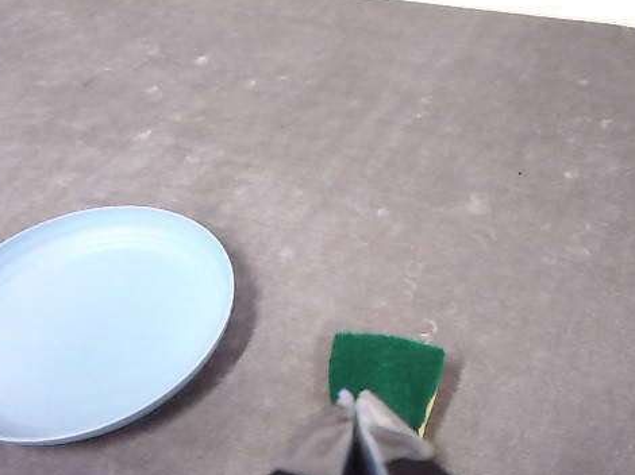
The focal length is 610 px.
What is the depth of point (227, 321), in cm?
41.9
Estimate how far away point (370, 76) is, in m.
0.619
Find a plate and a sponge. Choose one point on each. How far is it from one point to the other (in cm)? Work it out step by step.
Plate: pixel (80, 319), depth: about 41.9 cm
Sponge: pixel (385, 367), depth: about 34.4 cm
Offset in the image plane: about 20.7 cm
Depth offset = 41.9 - 34.4 = 7.5 cm
Total distance = sqrt(offset in the image plane^2 + depth offset^2) = sqrt(20.7^2 + 7.5^2) = 22.0 cm
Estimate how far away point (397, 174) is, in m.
0.513
